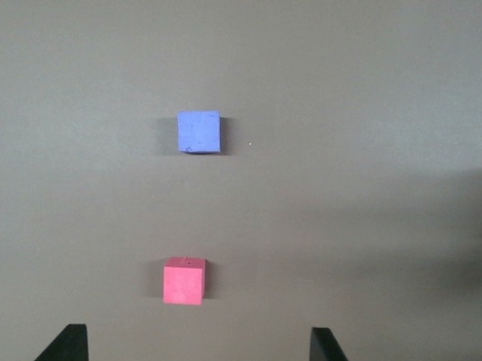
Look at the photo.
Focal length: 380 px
Query: Check the distance from my fingertips to the purple-blue cube at x=199, y=126.
[A] 31 cm
[B] 44 cm
Result: [B]
Query: fingertips to the red-pink cube at x=184, y=272, forward component along the gripper's pointing direction only?
[A] 407 cm
[B] 89 cm
[C] 42 cm
[D] 190 cm
Result: [C]
Query: In this picture, the red-pink cube at x=184, y=272 is left of the gripper or right?
[A] right
[B] left
Result: [B]
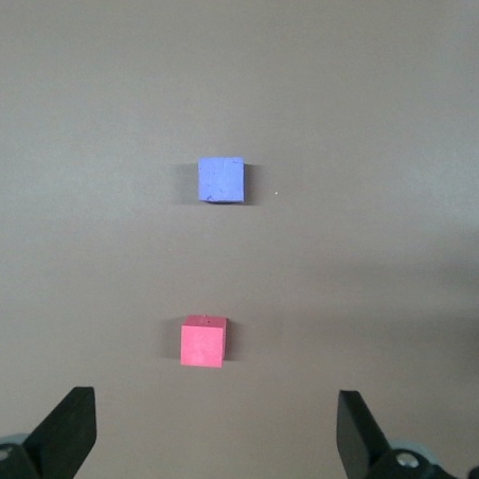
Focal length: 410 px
Query: Check the distance from my fingertips to the red-pink cube at x=202, y=333.
[A] 8 cm
[B] 14 cm
[C] 24 cm
[D] 43 cm
Result: [D]
Query: fingertips to the purple-blue cube at x=222, y=174, forward component along the gripper's pointing direction only?
[A] 76 cm
[B] 138 cm
[C] 42 cm
Result: [C]
